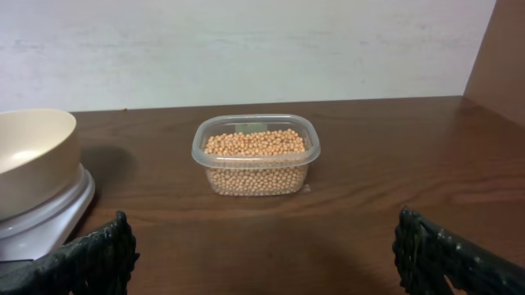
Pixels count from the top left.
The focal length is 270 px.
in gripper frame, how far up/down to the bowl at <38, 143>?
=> Down by 7.2 centimeters
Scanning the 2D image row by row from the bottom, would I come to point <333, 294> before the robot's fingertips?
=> Yes
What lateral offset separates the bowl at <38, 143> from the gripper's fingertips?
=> Left by 29.7 centimeters
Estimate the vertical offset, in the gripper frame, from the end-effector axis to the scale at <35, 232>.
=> Down by 12.6 centimeters
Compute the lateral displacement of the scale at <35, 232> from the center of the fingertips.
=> Left by 23.6 centimeters
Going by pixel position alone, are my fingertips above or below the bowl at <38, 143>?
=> Below
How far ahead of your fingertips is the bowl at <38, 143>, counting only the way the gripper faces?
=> 24.7 centimeters
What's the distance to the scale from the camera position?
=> 27.6 centimeters
